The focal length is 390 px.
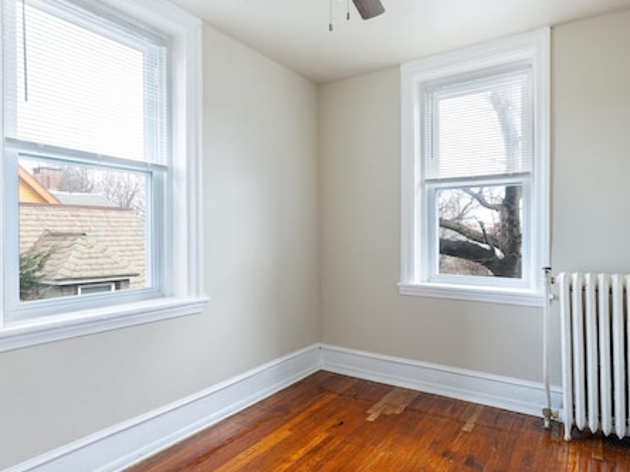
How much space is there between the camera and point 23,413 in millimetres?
1806

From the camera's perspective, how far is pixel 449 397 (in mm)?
2665

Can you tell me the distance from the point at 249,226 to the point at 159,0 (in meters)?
1.42

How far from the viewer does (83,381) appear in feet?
6.52

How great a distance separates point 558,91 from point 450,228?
114cm

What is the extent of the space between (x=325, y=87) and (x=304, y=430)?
2.68 meters

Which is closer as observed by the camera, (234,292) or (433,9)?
(433,9)

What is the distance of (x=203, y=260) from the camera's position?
2522 mm

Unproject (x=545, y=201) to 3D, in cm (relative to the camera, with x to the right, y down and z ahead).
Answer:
(147, -22, 229)

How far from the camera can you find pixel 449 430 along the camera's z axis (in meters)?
2.24

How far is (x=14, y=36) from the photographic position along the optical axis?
6.16 ft

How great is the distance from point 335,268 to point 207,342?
1.25m

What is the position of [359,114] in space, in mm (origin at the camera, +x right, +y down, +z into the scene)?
(386, -1006, 3180)

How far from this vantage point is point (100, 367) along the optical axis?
2051 mm

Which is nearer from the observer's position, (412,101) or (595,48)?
(595,48)

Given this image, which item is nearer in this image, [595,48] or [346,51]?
[595,48]

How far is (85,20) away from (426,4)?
1795mm

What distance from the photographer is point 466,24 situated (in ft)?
7.61

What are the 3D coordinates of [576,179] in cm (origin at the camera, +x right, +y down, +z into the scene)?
(162, -35, 220)

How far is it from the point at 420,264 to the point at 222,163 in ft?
5.31

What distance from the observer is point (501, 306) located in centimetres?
247
